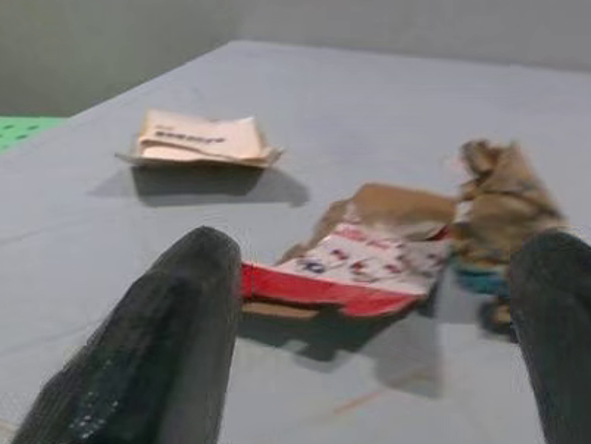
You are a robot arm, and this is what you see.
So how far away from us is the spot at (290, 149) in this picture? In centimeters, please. 52.2
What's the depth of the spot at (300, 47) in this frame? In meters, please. 0.911
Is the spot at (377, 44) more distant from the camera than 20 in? Yes.
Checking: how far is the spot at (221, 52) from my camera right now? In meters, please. 0.881
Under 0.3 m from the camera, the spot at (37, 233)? No.
